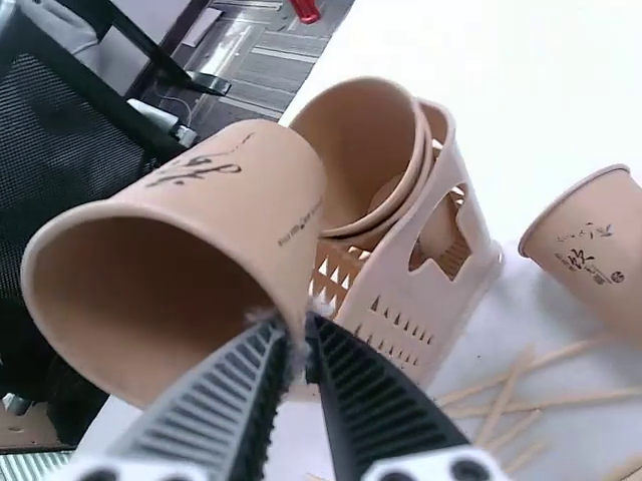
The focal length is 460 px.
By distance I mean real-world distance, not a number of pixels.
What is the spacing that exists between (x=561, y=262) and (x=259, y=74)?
1529mm

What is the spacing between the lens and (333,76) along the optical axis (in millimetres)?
381

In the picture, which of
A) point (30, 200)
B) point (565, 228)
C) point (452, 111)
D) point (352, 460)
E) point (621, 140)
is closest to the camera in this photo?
point (352, 460)

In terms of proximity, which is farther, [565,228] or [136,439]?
[565,228]

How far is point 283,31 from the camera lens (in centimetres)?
161.1

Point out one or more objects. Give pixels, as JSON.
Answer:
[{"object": "paper cup", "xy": [172, 272]}, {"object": "single basket", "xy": [431, 302]}, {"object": "nested cups", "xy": [361, 150]}]

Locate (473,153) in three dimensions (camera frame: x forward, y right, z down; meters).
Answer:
(0.311, 0.110, -0.056)

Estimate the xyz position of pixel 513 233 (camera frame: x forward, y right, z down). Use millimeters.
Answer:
(286, 126, -1)

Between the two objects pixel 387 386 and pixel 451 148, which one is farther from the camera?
pixel 451 148

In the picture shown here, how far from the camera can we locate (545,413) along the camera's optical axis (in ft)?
0.830

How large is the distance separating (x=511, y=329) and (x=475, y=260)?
4.6 centimetres

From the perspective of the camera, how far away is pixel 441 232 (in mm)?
252

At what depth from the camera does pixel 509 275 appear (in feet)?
0.920

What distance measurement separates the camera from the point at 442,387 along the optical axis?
279mm

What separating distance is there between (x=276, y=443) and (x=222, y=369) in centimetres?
25.0

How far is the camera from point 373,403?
3.63 inches

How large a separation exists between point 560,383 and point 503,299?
0.178 ft

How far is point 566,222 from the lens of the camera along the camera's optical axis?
216 millimetres
